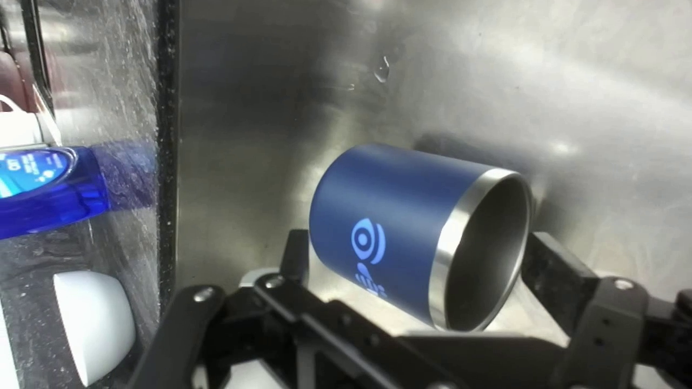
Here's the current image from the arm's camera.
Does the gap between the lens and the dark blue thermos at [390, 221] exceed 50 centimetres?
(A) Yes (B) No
B
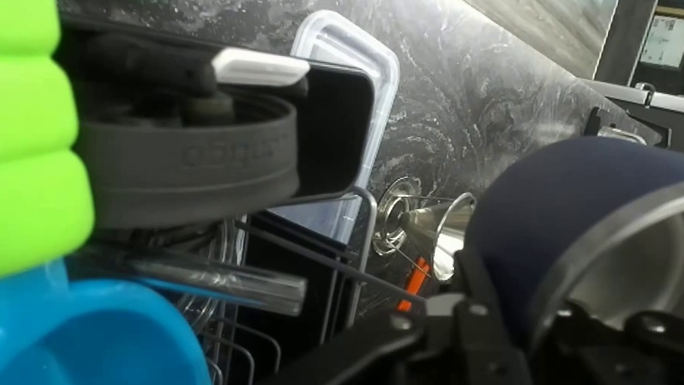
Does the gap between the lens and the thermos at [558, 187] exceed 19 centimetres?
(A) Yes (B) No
B
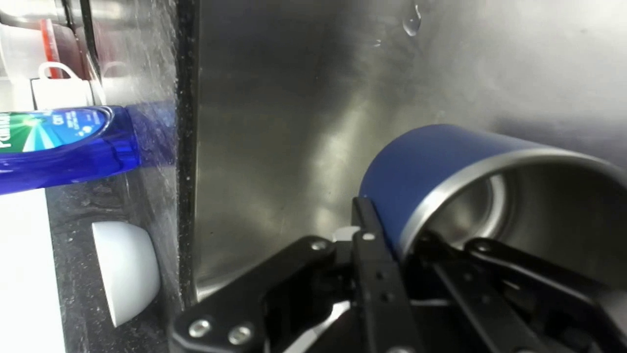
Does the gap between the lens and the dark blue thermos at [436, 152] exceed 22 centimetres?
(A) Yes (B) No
B
